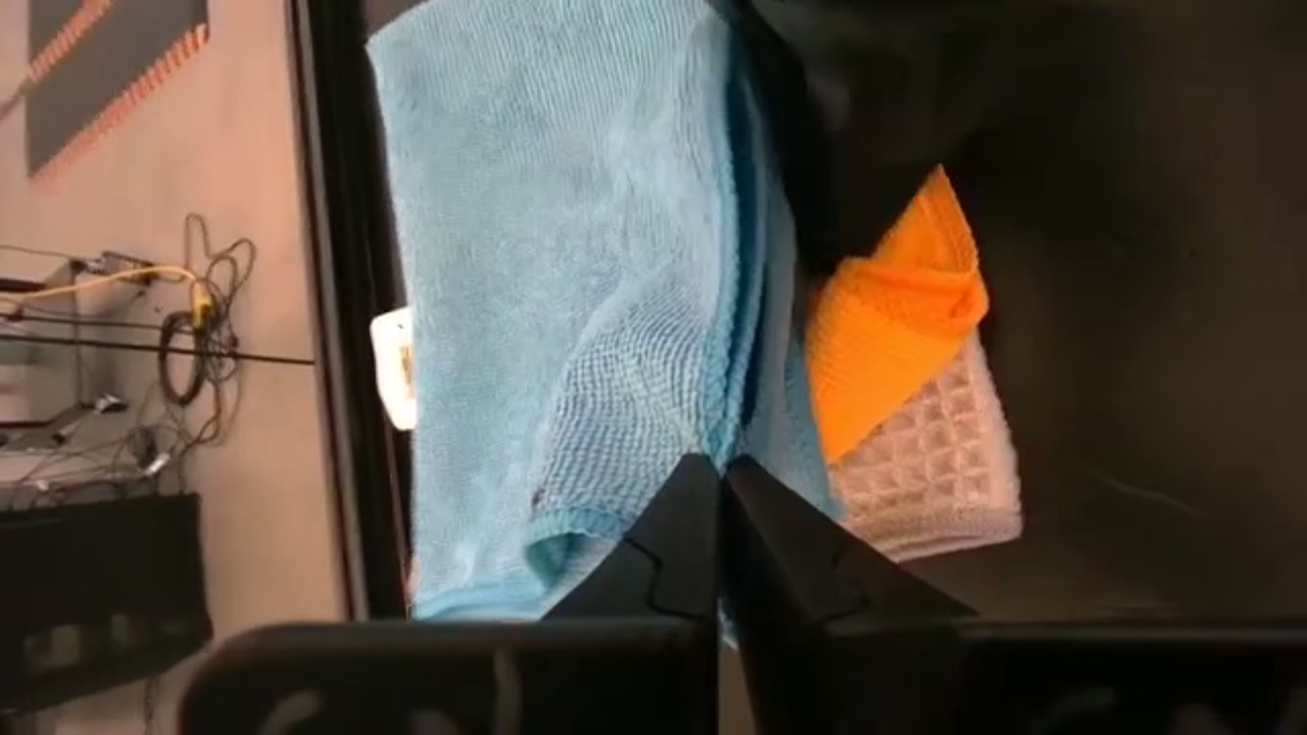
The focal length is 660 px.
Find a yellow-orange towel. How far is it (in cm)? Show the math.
Pixel: (901, 305)
Edges: (837, 268), (940, 371)
Apparent size = √((940 − 837)² + (371 − 268)²) = 146 px
Physical size ≈ 3.5 cm
Distance = focal length × physical size / apparent size = 660 × 3.5 / 146 = 15.8 cm
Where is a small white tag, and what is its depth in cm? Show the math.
Pixel: (393, 325)
Edges: (390, 314), (397, 428)
Apparent size = √((397 − 390)² + (428 − 314)²) = 114 px
Physical size ≈ 4.7 cm
Distance = focal length × physical size / apparent size = 660 × 4.7 / 114 = 27.2 cm
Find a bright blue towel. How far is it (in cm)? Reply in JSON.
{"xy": [593, 215], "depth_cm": 19.9}
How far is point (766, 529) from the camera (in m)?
0.078
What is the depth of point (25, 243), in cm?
285.2
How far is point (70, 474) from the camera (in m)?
2.066
